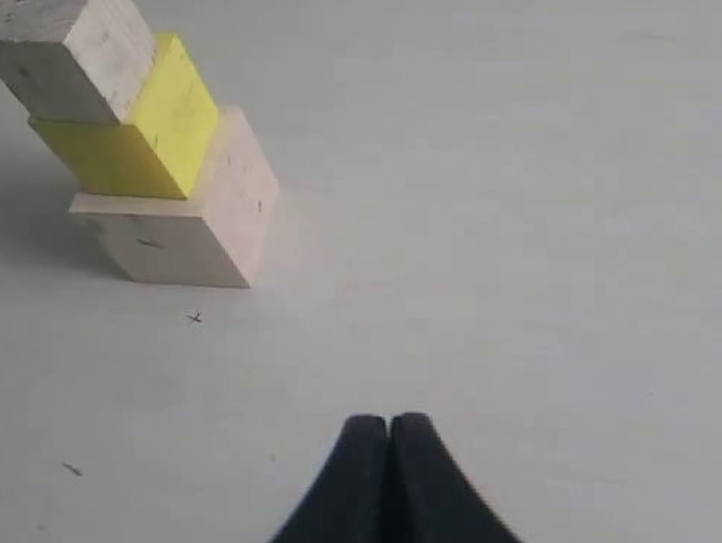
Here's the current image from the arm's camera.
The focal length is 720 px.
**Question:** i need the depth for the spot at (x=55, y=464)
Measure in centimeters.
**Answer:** It's about 42.1 cm away.

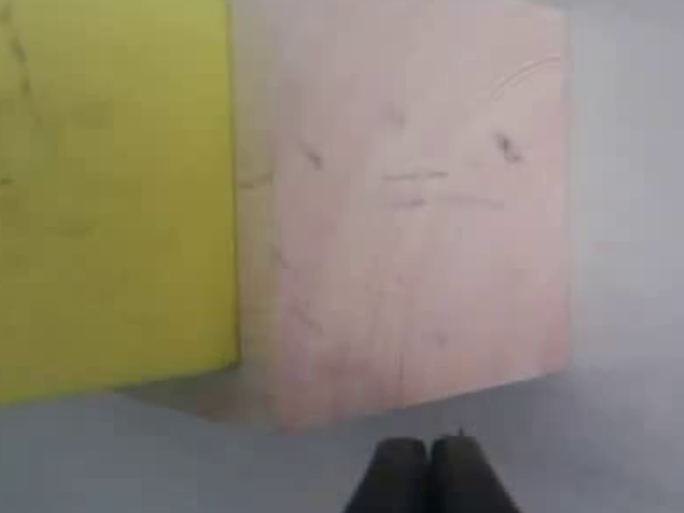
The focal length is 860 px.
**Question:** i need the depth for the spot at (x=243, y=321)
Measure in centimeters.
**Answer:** It's about 14.1 cm away.

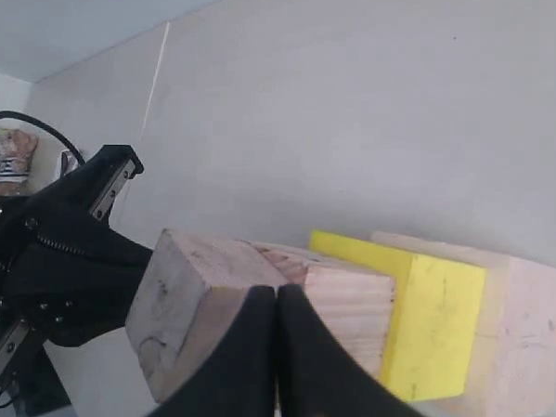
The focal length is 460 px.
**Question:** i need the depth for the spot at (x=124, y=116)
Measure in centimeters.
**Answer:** It's about 91.8 cm away.

